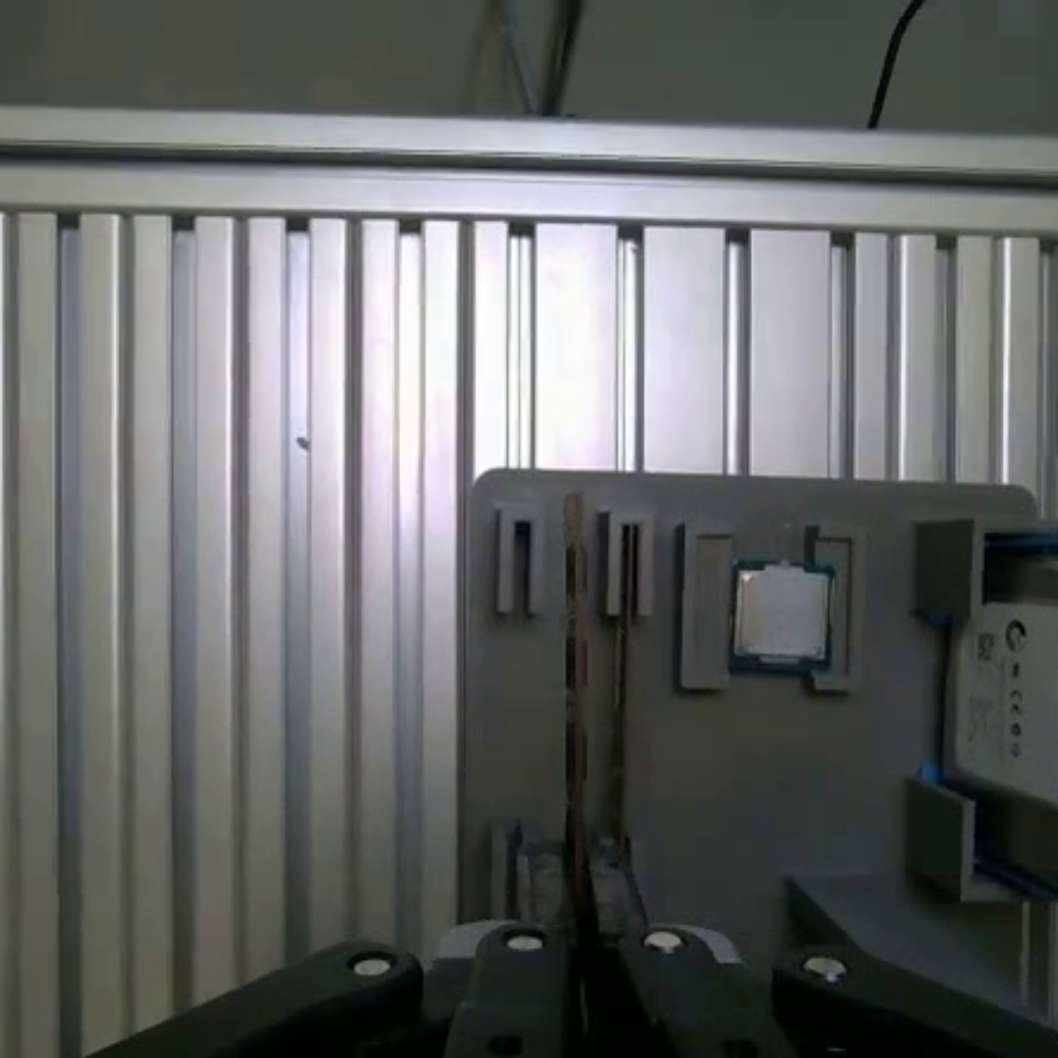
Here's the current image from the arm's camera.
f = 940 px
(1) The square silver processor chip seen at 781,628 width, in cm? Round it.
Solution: Around 3 centimetres, I'd say.
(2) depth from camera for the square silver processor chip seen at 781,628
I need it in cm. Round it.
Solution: Looks like 32 centimetres.
